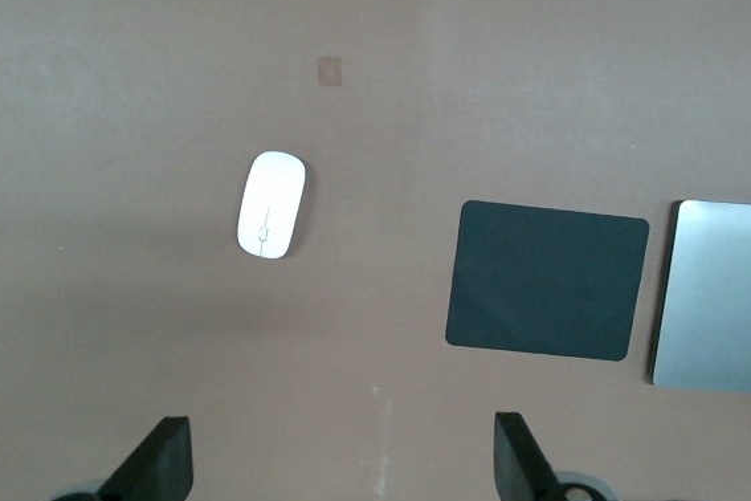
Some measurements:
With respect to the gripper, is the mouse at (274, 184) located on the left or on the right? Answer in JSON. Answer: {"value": "left"}
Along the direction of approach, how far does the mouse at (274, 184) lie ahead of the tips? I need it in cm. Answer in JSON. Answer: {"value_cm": 37.5}
